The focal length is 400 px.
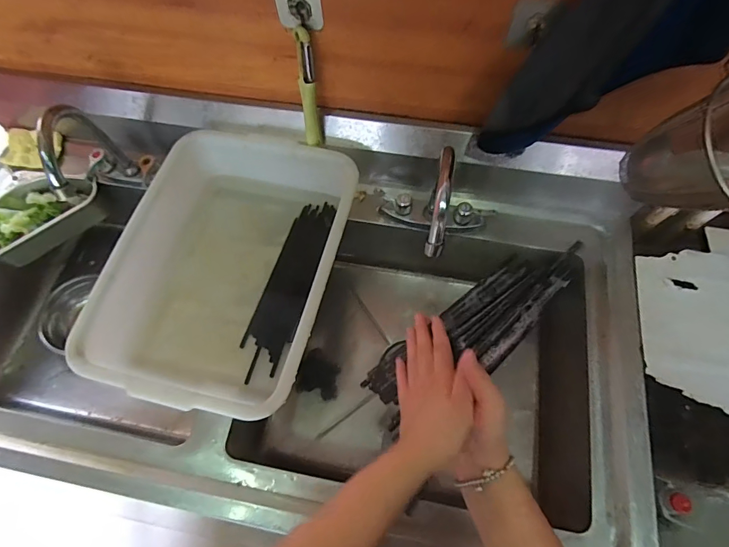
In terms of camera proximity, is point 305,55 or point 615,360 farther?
point 615,360

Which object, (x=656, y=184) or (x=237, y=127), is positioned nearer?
(x=656, y=184)

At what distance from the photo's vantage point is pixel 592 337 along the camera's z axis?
59.4 cm

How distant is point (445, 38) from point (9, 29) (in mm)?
637

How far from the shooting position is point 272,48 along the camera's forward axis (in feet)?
1.829

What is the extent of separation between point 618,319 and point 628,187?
213 mm

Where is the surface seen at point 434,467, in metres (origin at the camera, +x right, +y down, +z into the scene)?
(0.061, 0.168, 0.348)

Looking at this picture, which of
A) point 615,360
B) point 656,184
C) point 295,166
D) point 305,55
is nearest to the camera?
point 656,184

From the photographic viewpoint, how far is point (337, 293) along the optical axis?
0.822 meters

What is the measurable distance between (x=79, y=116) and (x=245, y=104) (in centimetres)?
23.2

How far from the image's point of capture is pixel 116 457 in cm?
54.4

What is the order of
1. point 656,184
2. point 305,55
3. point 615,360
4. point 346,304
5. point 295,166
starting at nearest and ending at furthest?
point 656,184 → point 305,55 → point 615,360 → point 295,166 → point 346,304

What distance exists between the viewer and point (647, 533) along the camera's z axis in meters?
0.490

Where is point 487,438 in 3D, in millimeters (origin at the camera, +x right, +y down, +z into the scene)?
(111, 148, 359)

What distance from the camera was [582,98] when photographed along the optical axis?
465mm

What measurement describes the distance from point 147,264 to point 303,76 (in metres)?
0.351

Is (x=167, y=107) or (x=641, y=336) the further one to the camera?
(x=167, y=107)

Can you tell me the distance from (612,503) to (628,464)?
0.054 metres

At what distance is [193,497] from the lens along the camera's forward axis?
533mm

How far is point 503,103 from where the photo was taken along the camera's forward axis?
498 millimetres

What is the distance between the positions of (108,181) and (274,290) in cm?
38.7

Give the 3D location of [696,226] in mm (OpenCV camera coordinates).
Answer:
(550, -78, 662)

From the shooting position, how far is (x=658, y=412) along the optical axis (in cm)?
54.4
